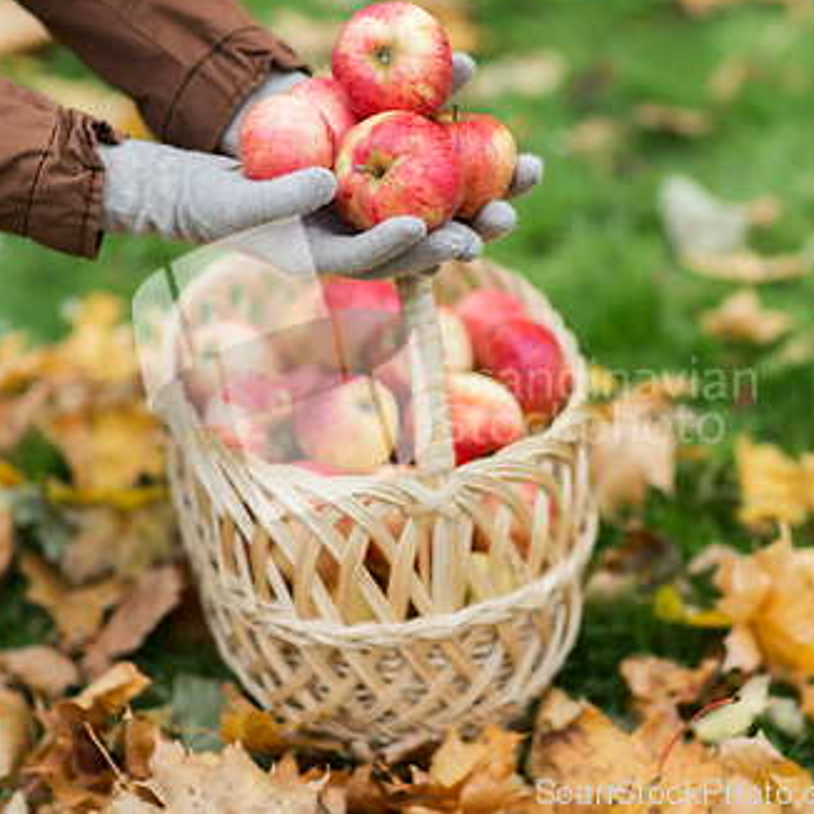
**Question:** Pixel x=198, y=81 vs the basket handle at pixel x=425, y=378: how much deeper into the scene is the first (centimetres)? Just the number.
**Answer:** 13.0

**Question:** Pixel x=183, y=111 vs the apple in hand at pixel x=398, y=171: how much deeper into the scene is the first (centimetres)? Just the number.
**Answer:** 16.6

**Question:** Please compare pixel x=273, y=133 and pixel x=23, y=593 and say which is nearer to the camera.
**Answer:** pixel x=273, y=133

